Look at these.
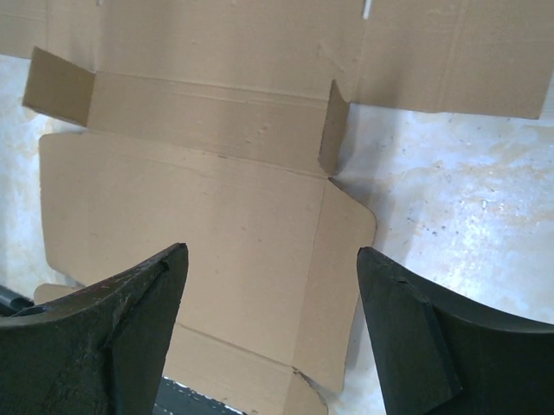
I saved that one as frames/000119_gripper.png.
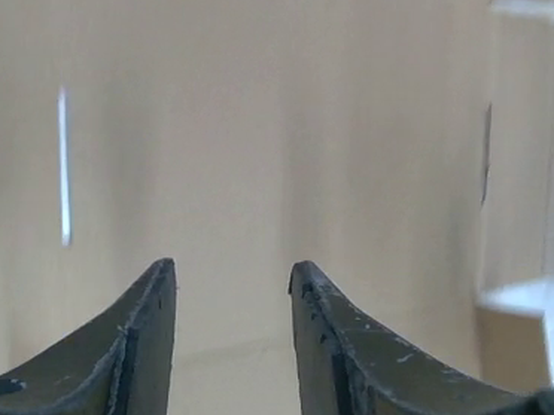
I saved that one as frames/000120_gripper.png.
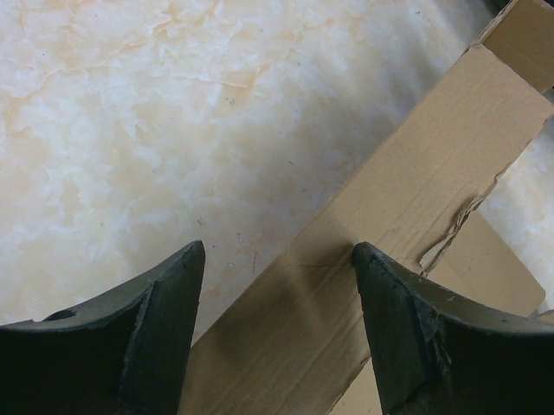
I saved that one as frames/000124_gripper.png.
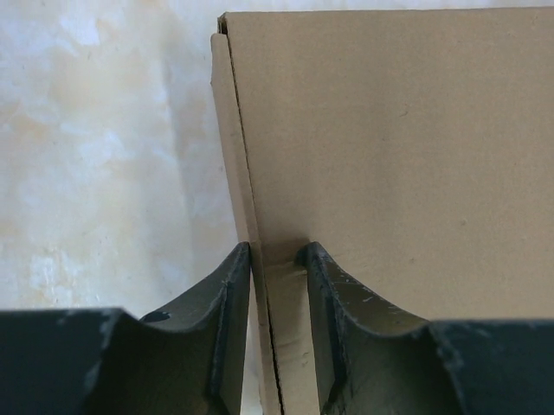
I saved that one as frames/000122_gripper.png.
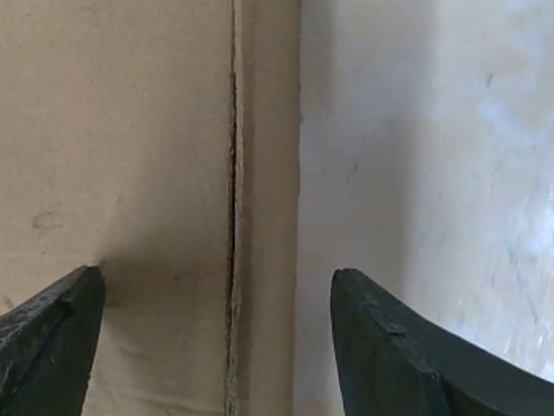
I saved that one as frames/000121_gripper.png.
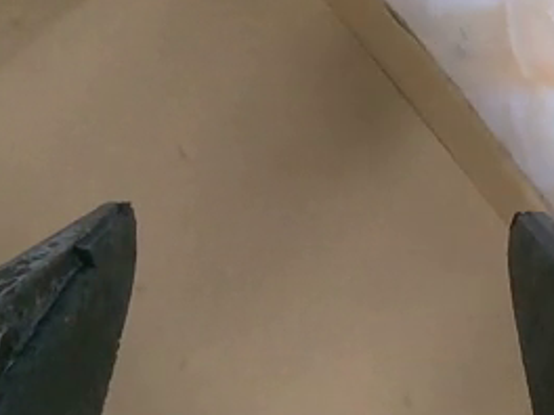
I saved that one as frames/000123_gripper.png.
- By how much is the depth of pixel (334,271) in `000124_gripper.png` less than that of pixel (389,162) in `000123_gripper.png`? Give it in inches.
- 5.0 inches
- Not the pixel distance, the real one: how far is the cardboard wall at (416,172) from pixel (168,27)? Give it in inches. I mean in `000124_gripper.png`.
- 11.4 inches
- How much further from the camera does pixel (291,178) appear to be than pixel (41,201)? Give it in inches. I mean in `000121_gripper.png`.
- 1.2 inches
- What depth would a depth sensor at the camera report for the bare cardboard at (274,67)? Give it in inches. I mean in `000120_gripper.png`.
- 10.9 inches
